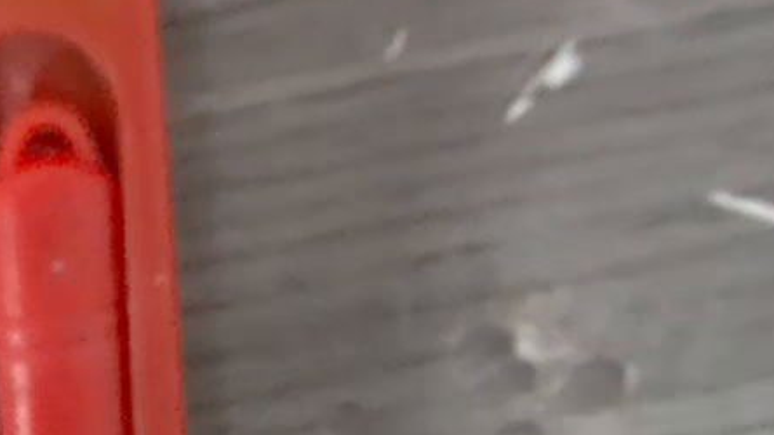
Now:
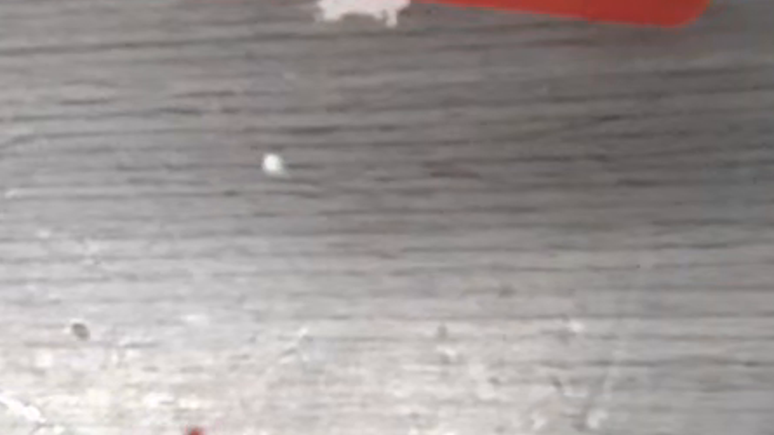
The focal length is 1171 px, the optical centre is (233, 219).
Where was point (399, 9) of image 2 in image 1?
out of view
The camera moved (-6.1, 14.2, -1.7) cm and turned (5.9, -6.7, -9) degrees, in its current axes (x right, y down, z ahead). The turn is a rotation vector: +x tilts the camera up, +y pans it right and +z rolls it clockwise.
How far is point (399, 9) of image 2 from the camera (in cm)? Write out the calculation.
Same point in image 1: out of view, so can't triangulate
Depth ≈ 14.0 cm
